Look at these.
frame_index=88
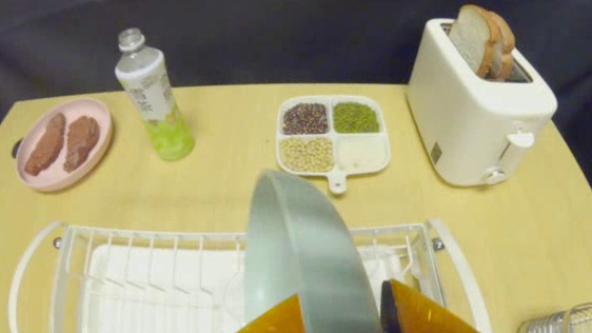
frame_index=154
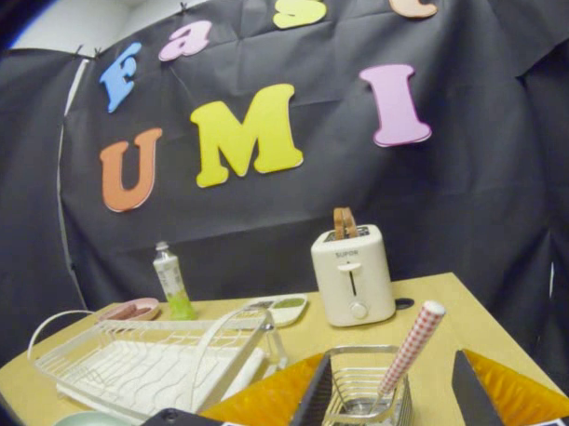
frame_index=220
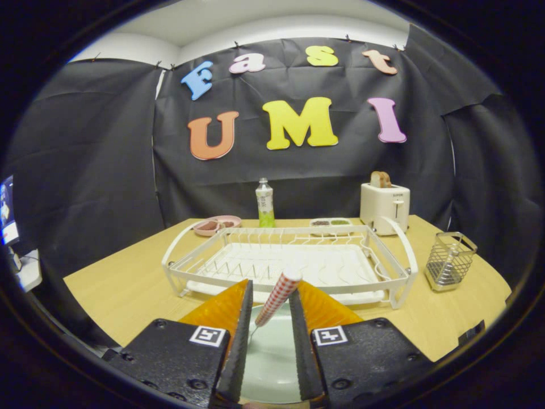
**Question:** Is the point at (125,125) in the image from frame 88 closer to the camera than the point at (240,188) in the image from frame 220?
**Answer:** yes

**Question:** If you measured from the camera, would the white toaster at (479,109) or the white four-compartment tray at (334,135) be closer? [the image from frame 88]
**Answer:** the white toaster

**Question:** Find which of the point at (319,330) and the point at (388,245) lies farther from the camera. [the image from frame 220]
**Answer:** the point at (388,245)

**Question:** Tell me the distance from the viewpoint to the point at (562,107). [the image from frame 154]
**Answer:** approx. 466 mm

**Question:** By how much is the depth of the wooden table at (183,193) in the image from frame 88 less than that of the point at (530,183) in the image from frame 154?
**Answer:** 206 mm

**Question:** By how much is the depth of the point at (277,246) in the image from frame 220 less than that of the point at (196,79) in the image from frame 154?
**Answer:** 492 mm

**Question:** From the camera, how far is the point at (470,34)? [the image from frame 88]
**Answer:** approx. 378 mm

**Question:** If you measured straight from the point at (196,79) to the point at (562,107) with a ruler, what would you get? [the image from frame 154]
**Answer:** approx. 1154 mm

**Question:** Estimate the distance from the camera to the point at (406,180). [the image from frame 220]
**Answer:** approx. 772 mm

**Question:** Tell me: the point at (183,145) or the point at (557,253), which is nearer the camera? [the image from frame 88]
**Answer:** the point at (557,253)

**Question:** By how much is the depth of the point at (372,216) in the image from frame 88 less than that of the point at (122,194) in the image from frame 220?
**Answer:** 295 mm

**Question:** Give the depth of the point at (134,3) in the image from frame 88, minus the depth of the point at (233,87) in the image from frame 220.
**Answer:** -317 mm

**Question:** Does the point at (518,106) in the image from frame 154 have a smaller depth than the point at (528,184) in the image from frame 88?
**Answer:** no

